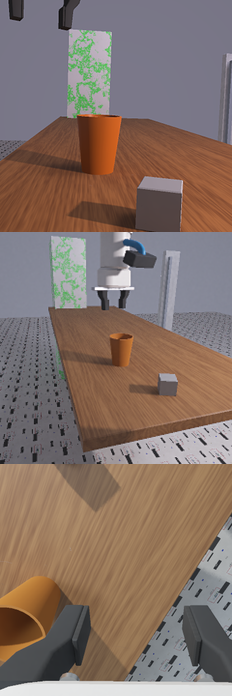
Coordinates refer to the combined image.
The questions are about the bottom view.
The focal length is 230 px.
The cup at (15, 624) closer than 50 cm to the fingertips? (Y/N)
Y.
